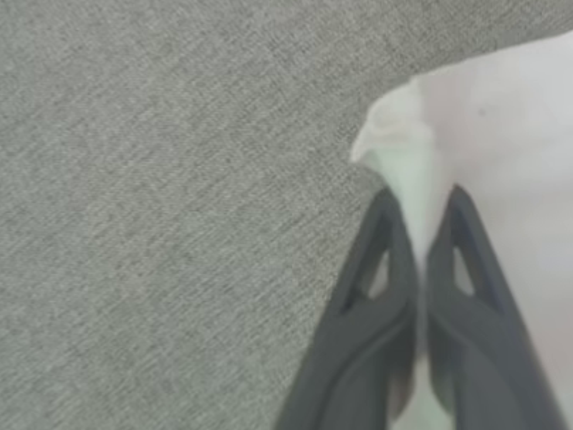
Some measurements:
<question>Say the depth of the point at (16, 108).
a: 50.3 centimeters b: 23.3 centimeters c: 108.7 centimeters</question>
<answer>b: 23.3 centimeters</answer>
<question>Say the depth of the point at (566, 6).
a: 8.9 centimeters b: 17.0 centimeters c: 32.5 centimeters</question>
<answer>b: 17.0 centimeters</answer>
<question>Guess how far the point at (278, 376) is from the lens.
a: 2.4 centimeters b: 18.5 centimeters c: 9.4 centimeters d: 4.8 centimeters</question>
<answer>b: 18.5 centimeters</answer>
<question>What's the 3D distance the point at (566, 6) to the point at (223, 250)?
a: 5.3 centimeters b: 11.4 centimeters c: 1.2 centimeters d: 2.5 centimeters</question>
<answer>b: 11.4 centimeters</answer>
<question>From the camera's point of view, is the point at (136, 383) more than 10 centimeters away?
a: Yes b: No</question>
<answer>a: Yes</answer>
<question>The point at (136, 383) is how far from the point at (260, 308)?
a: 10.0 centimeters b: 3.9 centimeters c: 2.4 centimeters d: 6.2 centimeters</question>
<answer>b: 3.9 centimeters</answer>
